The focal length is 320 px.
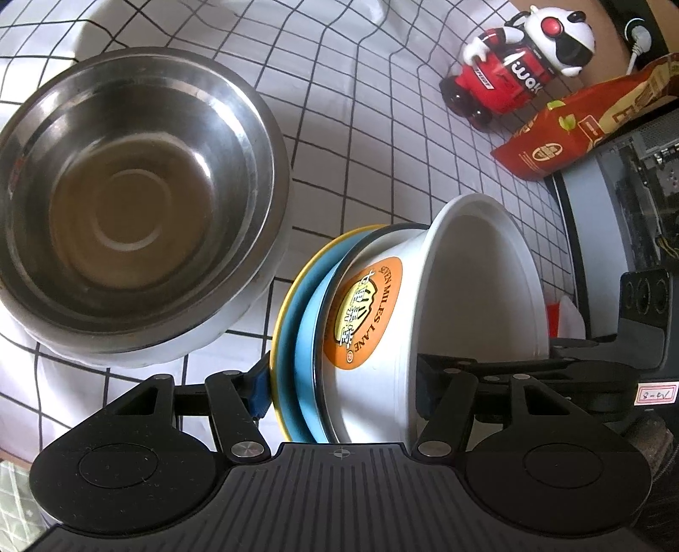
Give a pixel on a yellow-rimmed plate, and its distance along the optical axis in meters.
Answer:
[282, 323], 0.127 meters

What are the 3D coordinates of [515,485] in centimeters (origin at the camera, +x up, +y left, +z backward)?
(-3.9, -3.3, -4.6)

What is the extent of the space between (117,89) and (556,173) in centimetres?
65.0

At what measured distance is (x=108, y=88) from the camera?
0.414 ft

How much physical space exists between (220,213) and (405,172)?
0.19 meters

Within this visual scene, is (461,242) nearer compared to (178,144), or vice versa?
(461,242)

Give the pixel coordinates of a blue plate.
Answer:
(308, 340)

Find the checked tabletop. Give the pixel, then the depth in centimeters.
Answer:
(361, 128), 28.0 centimeters

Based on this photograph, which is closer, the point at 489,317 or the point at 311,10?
the point at 489,317

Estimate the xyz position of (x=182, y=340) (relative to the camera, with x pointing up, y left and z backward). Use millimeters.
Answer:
(-24, 66, -120)

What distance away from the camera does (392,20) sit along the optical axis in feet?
0.96

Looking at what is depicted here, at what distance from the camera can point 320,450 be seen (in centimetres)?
6.0

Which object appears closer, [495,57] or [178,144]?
[178,144]

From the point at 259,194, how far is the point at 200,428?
5.36 inches

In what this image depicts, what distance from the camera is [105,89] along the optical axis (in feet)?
0.41

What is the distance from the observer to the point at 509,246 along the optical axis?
6.15 inches

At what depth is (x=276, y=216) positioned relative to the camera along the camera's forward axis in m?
0.15

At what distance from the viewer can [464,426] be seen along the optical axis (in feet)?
0.22

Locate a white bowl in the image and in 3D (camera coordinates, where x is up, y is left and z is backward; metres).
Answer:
[475,293], at (-0.007, -0.077, -0.173)

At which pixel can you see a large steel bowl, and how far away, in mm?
[127, 200], 162 mm

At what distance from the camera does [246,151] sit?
6.57 inches

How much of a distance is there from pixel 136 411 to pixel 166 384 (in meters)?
0.01
